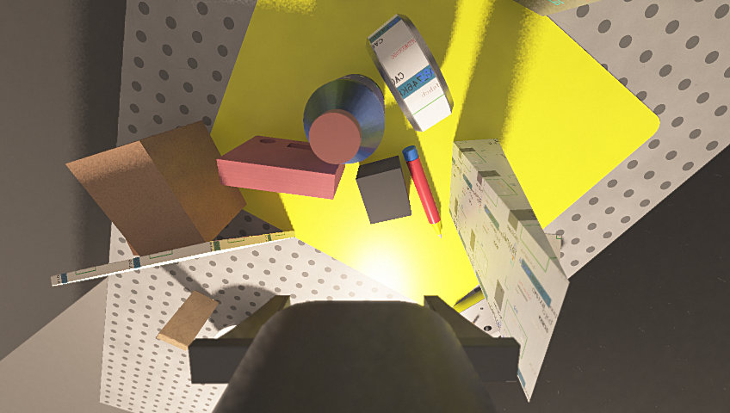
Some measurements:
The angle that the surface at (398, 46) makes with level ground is 34 deg.
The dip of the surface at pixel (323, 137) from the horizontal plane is 0 deg.
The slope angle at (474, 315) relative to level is 0 deg.
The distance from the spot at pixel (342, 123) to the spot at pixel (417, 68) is 71 mm.
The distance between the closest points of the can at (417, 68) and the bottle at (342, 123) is 9 mm.
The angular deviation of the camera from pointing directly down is 28 deg.
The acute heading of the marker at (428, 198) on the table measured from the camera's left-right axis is 67 deg.
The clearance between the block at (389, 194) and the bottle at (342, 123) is 32 mm.
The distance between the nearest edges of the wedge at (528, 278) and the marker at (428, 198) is 11 mm.
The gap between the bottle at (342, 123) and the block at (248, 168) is 15 mm.
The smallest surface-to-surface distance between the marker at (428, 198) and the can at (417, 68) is 30 mm.
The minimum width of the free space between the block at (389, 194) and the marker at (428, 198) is 5 mm.
